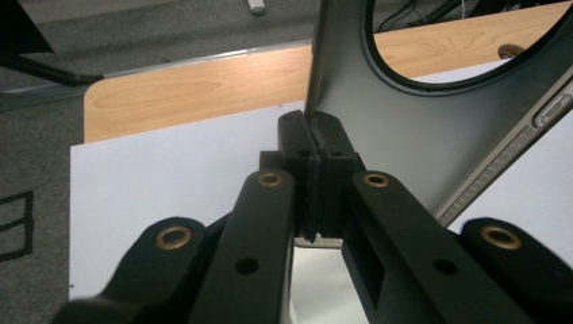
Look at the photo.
Give the depth of the surface at column 45, row 232 relative to the camera. Answer in meters. Use a full sentence.
From the viewpoint of this photo, the surface at column 45, row 232 is 0.865 metres away.
Camera-to-phone case seen at column 418, row 127 range, in meters? Use a full sentence.
The distance from the camera to the phone case seen at column 418, row 127 is 0.130 metres.
is the surface at column 541, row 22 further away than 0.35 metres from cam
Return a boolean.
True
the depth at the surface at column 31, row 70, in meters? Use a full sentence.
Looking through the camera, the surface at column 31, row 70 is about 0.925 metres away.
Distance of the surface at column 323, row 135 from the lens, in meters? Use a full sentence.
Along the camera's viewing axis, the surface at column 323, row 135 is 0.099 metres out.
Compare the depth of the surface at column 184, row 76 and the surface at column 412, row 35. Which is farther? Use a full sentence.
From the camera's viewpoint, the farther of the surface at column 184, row 76 and the surface at column 412, row 35 is the surface at column 412, row 35.
I want to know how far the phone case seen at column 418, row 127 is from the surface at column 412, row 35. Answer in meters. Use a full sentence.
As the crow flies, the phone case seen at column 418, row 127 to the surface at column 412, row 35 is 0.337 metres.
Tell me the distance between the surface at column 541, row 22 and the surface at column 350, row 239. Answer in meters. Use a full sentence.
Going straight from the surface at column 541, row 22 to the surface at column 350, row 239 covers 0.563 metres.
